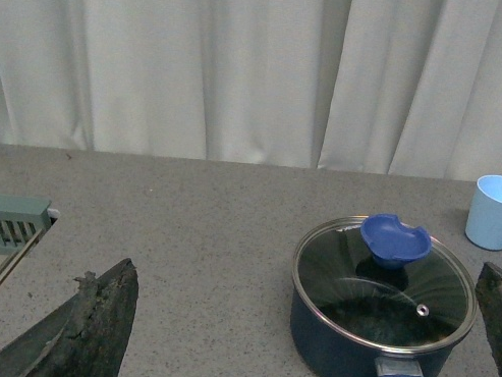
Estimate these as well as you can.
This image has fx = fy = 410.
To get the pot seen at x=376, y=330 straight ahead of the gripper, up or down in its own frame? Down.
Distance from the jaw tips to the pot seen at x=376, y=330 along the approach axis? 153 mm.
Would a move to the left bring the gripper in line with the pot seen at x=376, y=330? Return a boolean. False
